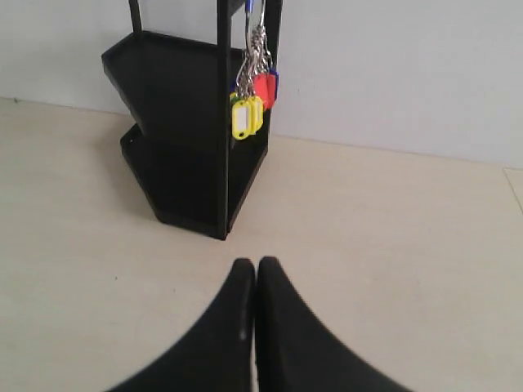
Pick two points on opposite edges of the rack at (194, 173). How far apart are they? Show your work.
Real size ≈ 31.9 cm
Opposite edges: (175, 37), (219, 238)
Size in the image = √((219 - 175)² + (238 - 37)²) = 206 px
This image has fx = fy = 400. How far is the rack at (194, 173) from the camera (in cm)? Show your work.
Depth = focal length × real size / size in the image = 400 × 31.9 / 206 = 61.9 cm
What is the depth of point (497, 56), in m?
0.595
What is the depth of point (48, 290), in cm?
49.2
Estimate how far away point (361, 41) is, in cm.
61.1
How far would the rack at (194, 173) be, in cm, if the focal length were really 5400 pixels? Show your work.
Depth = focal length × real size / size in the image = 5400 × 31.9 / 206 = 836.2 cm
